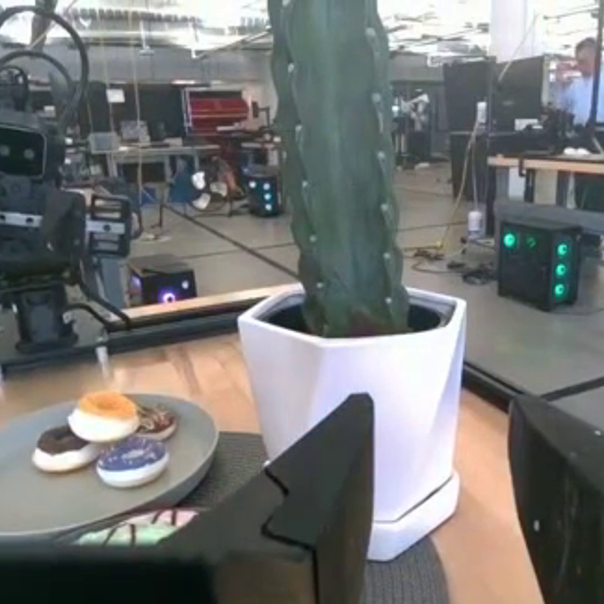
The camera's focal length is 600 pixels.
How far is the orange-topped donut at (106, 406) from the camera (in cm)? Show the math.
Real size ≈ 4.4 cm
Opposite edges: (77, 406), (136, 406)
Size in the image = 136 - 77 = 59 px
Depth = focal length · real size / size in the image = 600 · 4.4 / 59 = 44.7 cm
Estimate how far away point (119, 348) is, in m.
0.723
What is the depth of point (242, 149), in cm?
509.7
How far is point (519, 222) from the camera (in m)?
4.007
